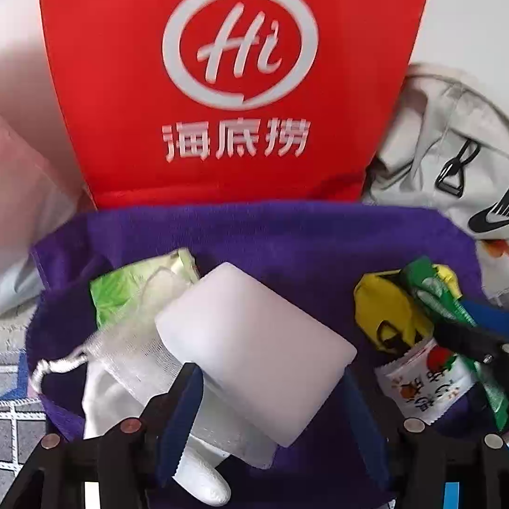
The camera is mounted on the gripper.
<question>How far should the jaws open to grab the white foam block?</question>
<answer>4.9cm</answer>
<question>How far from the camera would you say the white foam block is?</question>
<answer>11.2cm</answer>
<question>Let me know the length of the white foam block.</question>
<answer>7.6cm</answer>
